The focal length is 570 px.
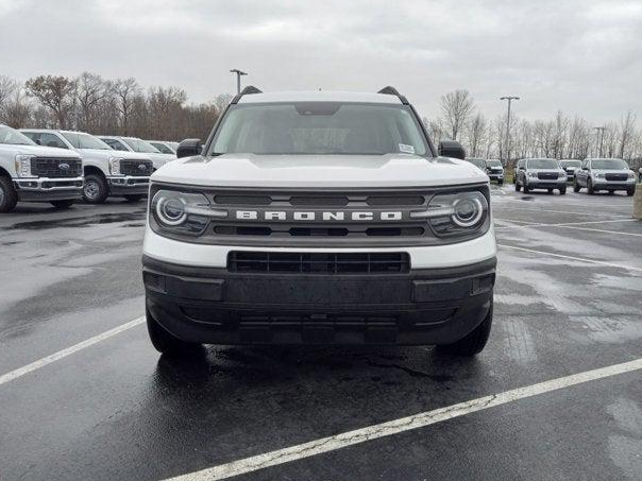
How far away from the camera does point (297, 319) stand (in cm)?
294

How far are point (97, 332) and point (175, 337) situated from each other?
4.85ft

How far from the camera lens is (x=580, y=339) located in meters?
4.37

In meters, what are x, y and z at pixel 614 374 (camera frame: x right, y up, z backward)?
(1.88, -0.86, -3.65)

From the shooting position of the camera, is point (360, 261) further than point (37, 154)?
No

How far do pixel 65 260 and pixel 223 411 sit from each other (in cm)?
548

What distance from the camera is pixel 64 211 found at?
48.6 feet

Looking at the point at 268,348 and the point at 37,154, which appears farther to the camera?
the point at 37,154

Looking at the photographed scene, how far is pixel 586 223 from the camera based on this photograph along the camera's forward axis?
13.6m

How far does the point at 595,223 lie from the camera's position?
1362 cm

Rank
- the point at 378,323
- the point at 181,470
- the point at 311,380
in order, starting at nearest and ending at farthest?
1. the point at 181,470
2. the point at 378,323
3. the point at 311,380

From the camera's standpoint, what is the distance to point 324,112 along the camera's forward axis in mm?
4574

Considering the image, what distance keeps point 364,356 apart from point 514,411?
1150 millimetres

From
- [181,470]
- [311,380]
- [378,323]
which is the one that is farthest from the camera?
[311,380]

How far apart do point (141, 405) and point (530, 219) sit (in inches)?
524

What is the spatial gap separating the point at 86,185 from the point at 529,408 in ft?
54.7

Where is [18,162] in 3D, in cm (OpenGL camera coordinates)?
(-717, 184, -1341)

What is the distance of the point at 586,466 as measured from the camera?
256 cm

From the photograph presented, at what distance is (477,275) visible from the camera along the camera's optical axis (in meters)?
3.02

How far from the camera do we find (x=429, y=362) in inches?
152

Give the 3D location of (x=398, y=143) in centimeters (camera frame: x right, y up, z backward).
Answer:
(58, 73, -430)

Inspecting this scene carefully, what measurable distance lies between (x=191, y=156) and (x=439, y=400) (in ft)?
8.11

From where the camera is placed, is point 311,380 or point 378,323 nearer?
point 378,323
